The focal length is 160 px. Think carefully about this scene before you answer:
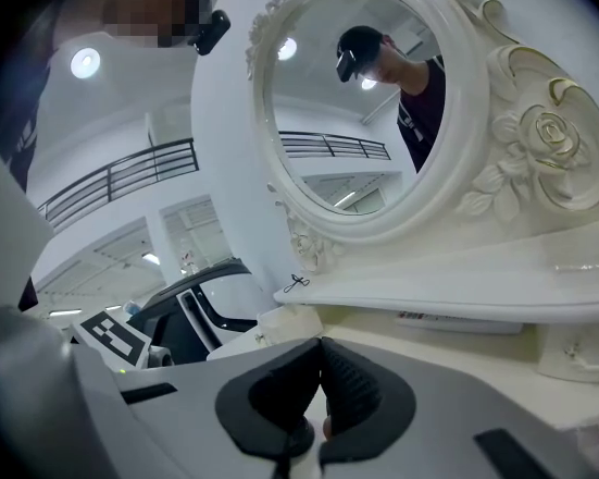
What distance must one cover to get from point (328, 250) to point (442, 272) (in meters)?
0.27

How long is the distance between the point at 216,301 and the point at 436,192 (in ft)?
2.69

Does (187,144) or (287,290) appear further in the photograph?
(187,144)

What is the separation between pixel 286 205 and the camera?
0.49 meters

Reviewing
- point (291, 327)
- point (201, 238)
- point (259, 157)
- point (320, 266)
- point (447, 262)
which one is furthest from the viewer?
point (201, 238)

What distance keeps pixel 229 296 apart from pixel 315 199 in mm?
594

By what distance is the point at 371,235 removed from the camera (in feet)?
0.88

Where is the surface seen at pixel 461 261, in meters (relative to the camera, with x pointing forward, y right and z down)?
(0.145, 0.196, 0.023)

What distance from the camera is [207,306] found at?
651 mm

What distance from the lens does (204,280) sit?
27.20 inches

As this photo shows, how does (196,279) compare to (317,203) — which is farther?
(196,279)

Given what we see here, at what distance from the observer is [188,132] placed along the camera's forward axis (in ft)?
8.56

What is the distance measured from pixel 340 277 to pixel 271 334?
19.5 centimetres

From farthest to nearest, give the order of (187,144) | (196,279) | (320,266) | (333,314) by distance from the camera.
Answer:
1. (187,144)
2. (196,279)
3. (320,266)
4. (333,314)

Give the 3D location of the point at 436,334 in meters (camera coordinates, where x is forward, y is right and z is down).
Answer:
(0.156, 0.184, 0.127)

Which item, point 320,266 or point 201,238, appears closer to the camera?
point 320,266

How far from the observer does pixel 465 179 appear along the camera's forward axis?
0.428 feet

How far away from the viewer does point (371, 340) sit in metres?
0.22

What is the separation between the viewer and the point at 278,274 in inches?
35.29

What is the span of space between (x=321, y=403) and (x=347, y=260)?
0.28 meters

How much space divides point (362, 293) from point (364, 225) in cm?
12.0

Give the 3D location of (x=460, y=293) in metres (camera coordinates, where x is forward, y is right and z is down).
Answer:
(0.096, 0.135, 0.043)

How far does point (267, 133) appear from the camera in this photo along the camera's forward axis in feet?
1.62
